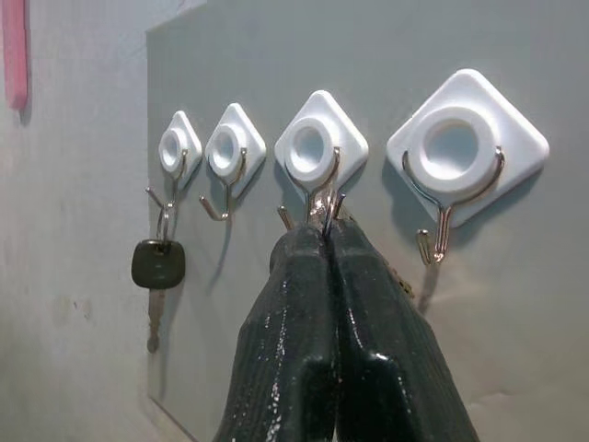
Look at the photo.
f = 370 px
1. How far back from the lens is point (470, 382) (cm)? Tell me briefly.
That's 12.2 centimeters.
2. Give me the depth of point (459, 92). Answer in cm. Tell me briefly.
Depth: 11.8 centimeters.
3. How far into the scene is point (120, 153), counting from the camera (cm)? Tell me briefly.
Estimated at 31.5 centimeters.
